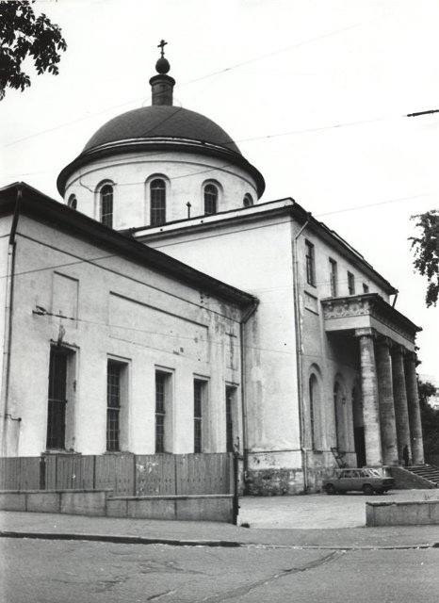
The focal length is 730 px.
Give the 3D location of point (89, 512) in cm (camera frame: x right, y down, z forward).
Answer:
(-307, 499, 1728)

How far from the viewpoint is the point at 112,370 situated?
79.9 ft

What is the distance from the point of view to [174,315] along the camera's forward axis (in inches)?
1075

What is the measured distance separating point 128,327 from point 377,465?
43.6 ft

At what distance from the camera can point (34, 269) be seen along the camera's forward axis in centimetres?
2086

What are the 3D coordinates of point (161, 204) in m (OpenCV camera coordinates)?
(-2.94, -4.90, 36.94)

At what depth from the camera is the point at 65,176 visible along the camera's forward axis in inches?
1544

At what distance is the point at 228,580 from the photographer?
29.9ft

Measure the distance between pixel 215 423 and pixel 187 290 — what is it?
5.42 meters

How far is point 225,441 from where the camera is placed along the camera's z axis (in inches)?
1158

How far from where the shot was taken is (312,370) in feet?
106

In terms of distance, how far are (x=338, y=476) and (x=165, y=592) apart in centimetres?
2142

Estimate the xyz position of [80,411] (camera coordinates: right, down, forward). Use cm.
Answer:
(-413, 326, 2167)

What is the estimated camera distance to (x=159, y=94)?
42.3m

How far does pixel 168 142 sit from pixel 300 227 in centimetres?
880

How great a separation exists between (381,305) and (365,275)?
24.7 ft

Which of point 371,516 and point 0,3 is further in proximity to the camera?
point 371,516

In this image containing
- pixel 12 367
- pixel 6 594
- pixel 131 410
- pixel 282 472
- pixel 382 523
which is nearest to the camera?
pixel 6 594

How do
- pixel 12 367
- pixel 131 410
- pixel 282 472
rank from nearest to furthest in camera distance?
pixel 12 367 → pixel 131 410 → pixel 282 472

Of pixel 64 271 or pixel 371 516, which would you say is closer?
pixel 371 516

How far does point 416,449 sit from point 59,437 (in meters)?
23.9

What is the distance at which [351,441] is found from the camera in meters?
36.1

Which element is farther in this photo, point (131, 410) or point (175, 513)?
point (131, 410)
